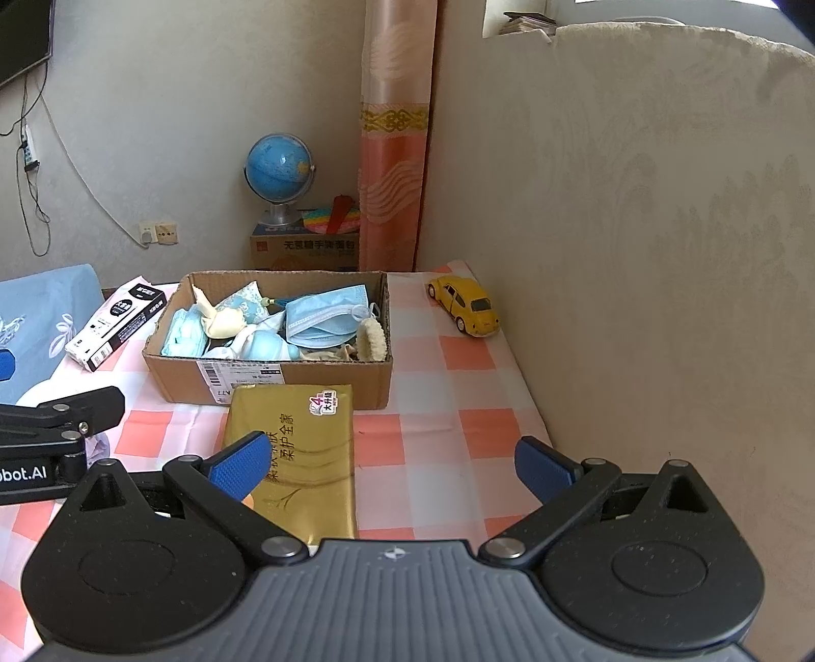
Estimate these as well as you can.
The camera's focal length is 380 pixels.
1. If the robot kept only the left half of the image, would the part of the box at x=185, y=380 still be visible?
yes
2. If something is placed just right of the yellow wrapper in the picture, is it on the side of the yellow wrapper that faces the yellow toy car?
yes
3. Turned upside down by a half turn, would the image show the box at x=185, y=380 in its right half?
yes
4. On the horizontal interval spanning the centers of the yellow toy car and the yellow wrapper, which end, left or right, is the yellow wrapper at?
left
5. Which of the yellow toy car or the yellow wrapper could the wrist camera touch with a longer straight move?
the yellow toy car
